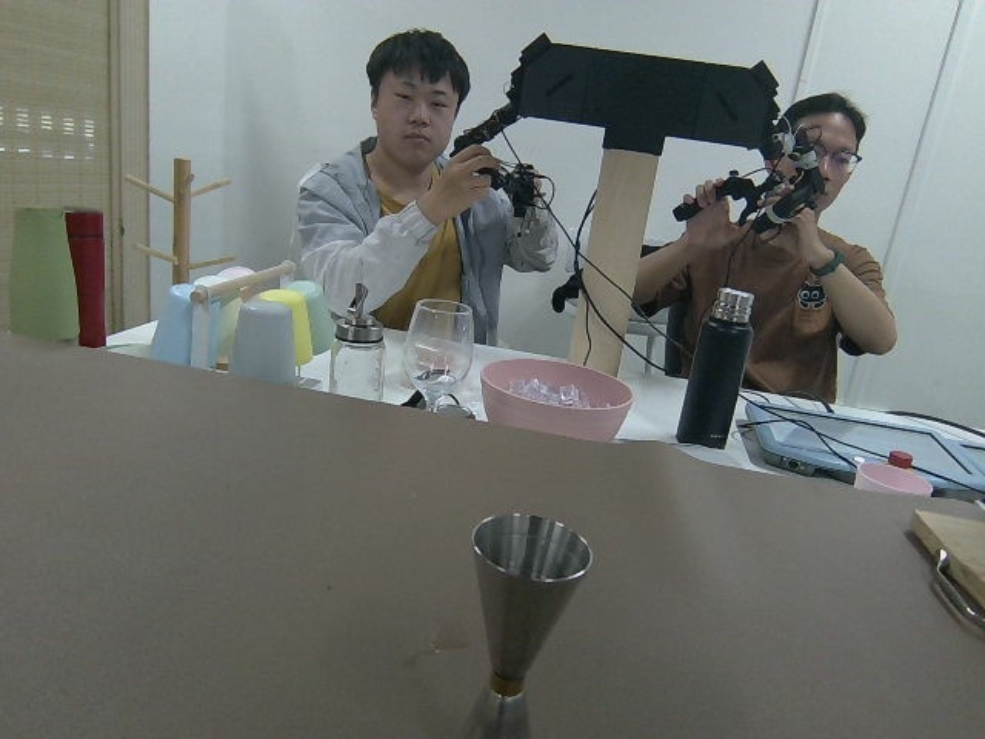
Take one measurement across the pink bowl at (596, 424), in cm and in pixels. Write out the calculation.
Real size ~ 17.8 cm
Edges: (482, 384), (629, 410)
Apparent size = sqrt((629 - 482)**2 + (410 - 384)**2) = 149 px
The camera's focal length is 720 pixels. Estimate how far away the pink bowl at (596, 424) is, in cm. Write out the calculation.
Depth = focal length * real size / apparent size = 720 * 17.8 / 149 = 86.0 cm
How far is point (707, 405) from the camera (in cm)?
99.3
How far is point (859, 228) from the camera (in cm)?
241.5
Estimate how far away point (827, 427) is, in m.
1.10
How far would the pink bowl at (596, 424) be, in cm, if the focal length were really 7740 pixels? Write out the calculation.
Depth = focal length * real size / apparent size = 7740 * 17.8 / 149 = 924.6 cm
